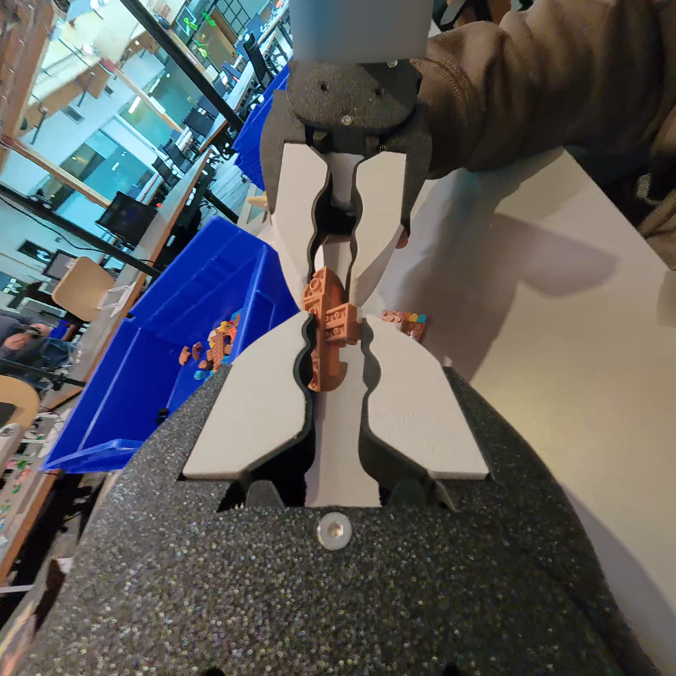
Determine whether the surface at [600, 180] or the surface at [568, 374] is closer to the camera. The surface at [568, 374]
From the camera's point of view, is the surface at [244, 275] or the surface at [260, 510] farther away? The surface at [244, 275]
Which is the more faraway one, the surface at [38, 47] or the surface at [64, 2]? The surface at [38, 47]
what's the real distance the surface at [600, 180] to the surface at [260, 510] 17.0 in
